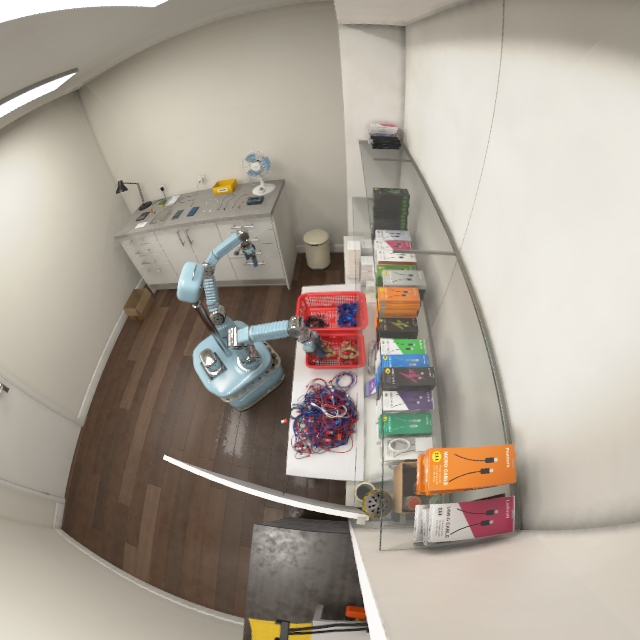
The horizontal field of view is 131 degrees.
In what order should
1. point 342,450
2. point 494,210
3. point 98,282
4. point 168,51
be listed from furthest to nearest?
1. point 98,282
2. point 168,51
3. point 342,450
4. point 494,210

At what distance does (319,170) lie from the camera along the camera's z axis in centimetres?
227.5

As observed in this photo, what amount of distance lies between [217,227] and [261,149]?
806 millimetres

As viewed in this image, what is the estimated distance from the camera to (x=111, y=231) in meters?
2.37

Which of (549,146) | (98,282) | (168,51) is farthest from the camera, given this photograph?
(98,282)

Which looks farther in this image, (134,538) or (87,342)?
(87,342)

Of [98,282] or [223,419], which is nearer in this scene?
[223,419]

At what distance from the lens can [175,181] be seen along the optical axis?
235.9 cm

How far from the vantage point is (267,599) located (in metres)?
0.72

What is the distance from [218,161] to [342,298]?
1.82 meters

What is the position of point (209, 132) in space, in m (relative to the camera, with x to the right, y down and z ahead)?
(-0.982, -1.666, 1.964)

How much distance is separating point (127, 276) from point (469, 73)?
11.449 ft

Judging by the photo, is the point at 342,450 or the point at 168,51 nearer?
the point at 342,450

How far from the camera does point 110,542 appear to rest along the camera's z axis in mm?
1293

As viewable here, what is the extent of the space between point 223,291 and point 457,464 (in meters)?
2.80

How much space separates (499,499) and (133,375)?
2.87 metres

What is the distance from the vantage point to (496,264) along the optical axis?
0.54 metres

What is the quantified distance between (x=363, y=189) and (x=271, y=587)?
2.23 m

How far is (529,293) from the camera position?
0.41m

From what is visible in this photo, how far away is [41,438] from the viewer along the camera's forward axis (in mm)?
1400

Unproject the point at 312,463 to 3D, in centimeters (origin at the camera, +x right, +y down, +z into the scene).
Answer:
(-3.2, 61.6, 109.4)

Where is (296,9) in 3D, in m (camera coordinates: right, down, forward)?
(-0.169, -2.231, 1.104)

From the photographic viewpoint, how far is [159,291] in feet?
9.62
